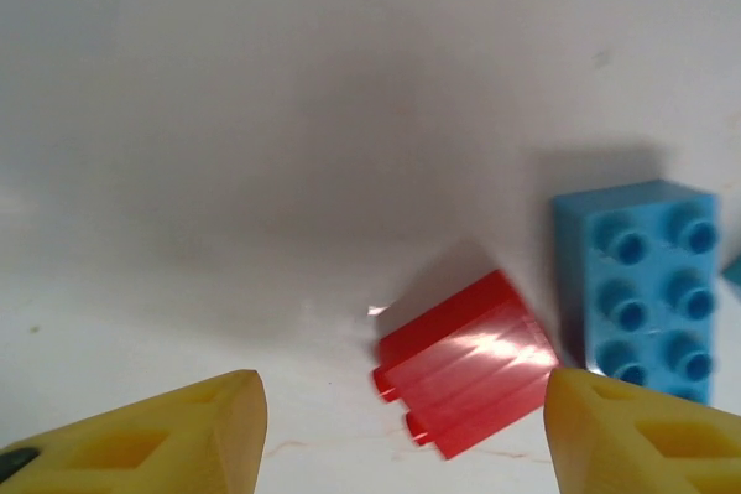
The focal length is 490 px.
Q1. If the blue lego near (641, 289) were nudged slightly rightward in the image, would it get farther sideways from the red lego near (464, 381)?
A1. yes

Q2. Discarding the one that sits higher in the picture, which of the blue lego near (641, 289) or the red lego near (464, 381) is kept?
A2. the red lego

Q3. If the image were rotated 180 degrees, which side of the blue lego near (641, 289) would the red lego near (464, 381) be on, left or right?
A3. right

